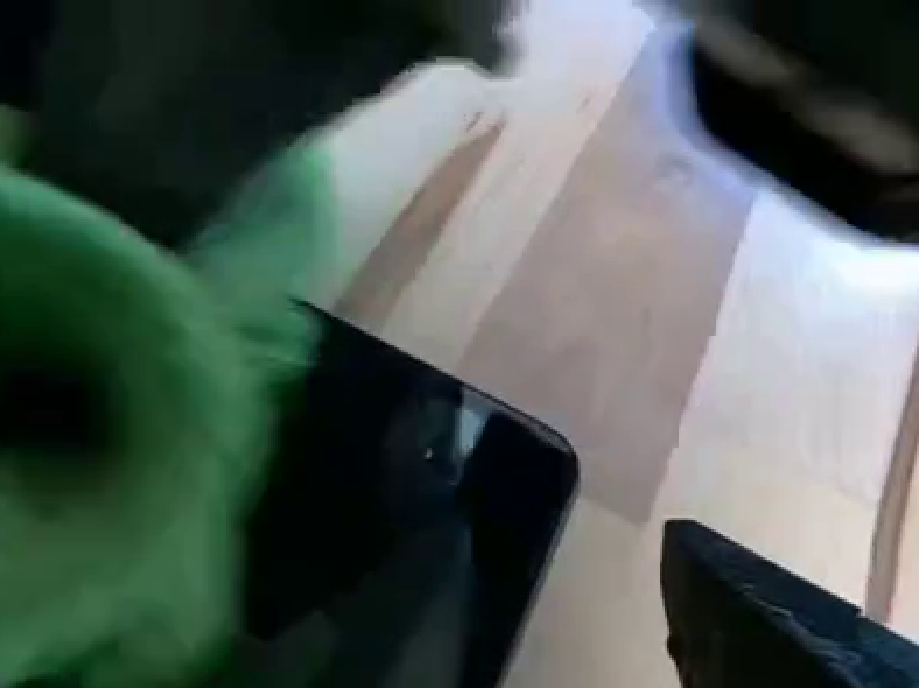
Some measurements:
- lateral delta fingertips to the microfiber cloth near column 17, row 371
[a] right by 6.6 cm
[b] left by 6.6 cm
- b
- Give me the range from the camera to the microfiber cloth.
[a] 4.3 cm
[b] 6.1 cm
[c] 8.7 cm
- c
